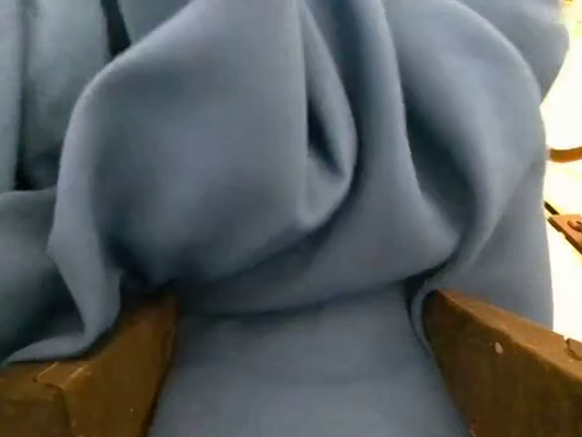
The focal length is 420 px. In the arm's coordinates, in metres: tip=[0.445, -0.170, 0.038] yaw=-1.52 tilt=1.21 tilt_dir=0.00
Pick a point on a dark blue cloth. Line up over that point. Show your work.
Dark blue cloth: pixel (289, 270)
Going straight down, the gripper lands at: (304, 309)
Gap right in the image: about -0.007 m
Gap up in the image: about -0.005 m (as if seen from straight overhead; perspective puts the point's pixel above the landing spot)
Image right, in the arm's axes = (cos(yaw), sin(yaw)) = (cos(-1.52), sin(-1.52)) = (0.051, -0.999)
Image up, in the arm's axes = (-sin(yaw), cos(yaw)) = (0.999, 0.051)
Move = gap right * image right + gap up * image up = -0.007 * (0.051, -0.999) + (-0.005) * (0.999, 0.051) = (-0.005, 0.007) m
Target = tip + move = (0.445, -0.170) + (-0.005, 0.007) = (0.440, -0.163) m
Length of the move = sqrt((-0.005)^2 + 0.007^2) = 0.009 m
Lined up before moving (within 0.02 m)? 0.009 < 0.02, so yes
